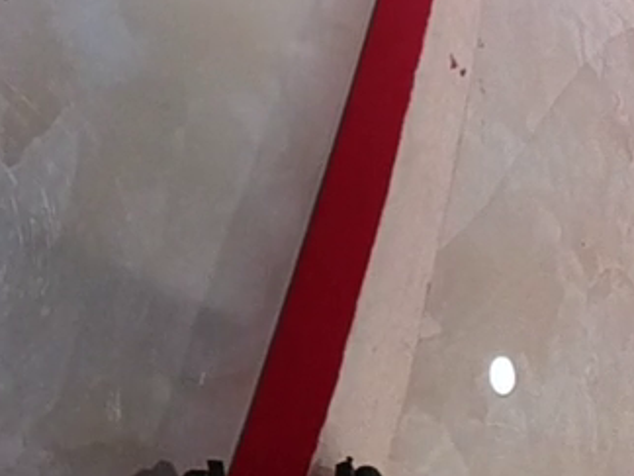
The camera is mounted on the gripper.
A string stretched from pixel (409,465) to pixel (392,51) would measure 3 in.
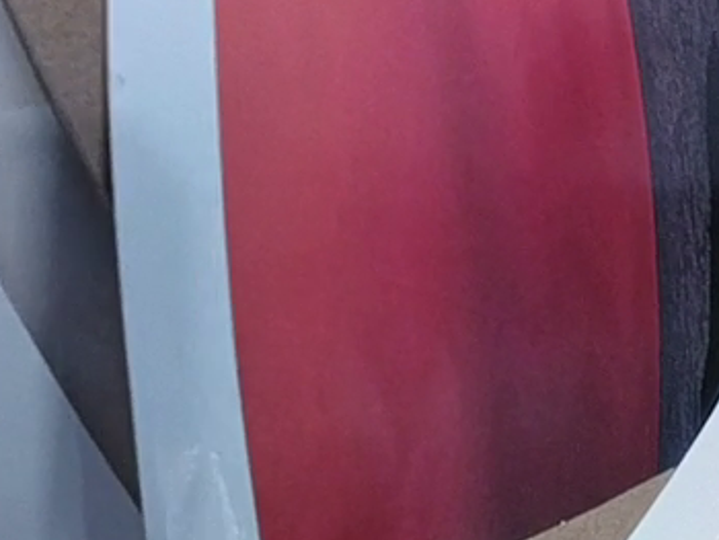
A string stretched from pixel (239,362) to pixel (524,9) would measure 4 in.
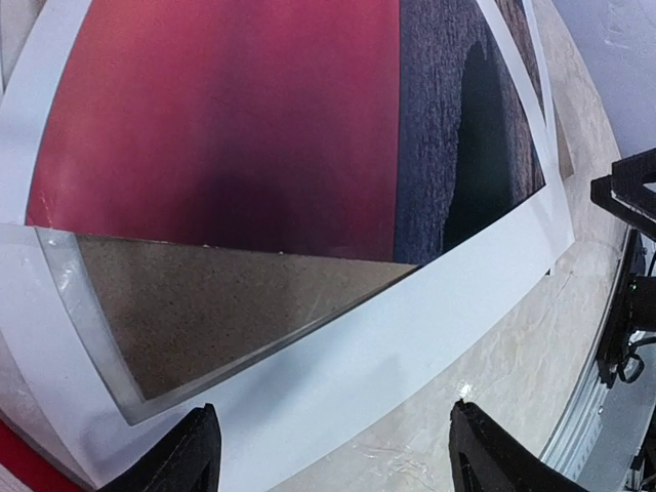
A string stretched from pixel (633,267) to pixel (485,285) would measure 12 in.
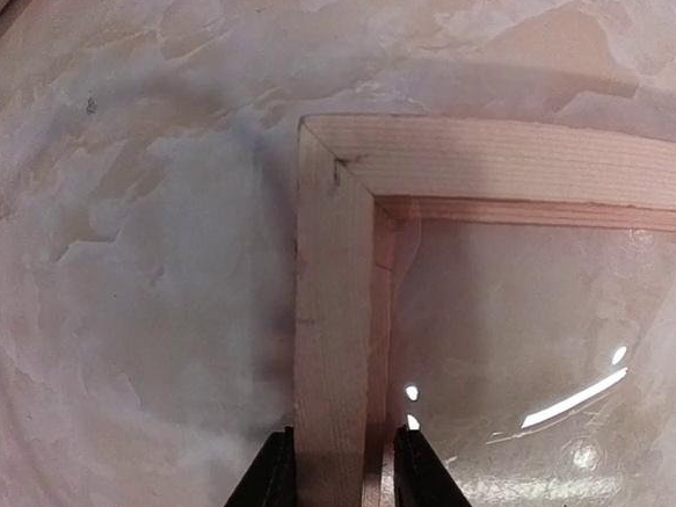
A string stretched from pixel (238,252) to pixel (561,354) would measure 3 in.
